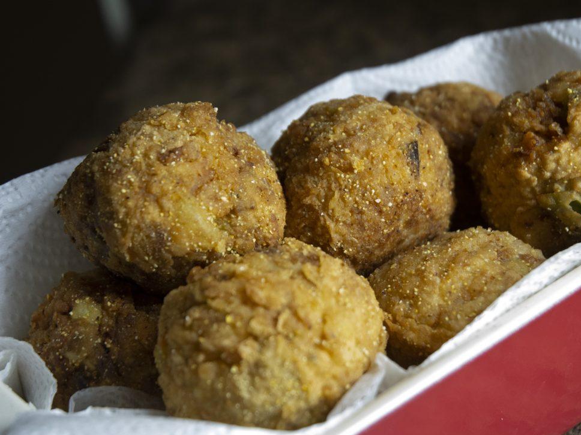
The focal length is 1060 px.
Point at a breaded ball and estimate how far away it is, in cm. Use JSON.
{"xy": [267, 337], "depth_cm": 22.4}
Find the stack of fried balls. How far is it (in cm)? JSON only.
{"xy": [335, 237], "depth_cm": 26.3}
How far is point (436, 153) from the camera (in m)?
0.278
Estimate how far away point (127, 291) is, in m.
0.262
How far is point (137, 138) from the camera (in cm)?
25.0
